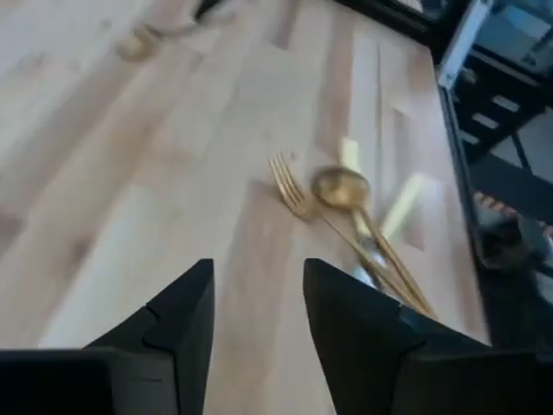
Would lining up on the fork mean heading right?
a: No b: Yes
b
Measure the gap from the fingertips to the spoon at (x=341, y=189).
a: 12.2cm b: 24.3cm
b
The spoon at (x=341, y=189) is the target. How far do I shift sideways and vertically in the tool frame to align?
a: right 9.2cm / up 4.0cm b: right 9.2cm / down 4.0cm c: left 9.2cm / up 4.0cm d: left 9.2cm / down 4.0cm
b
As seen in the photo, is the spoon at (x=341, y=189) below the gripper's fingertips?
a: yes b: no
b
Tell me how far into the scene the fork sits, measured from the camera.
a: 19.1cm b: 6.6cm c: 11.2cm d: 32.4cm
d
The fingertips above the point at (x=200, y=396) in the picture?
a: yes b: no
a
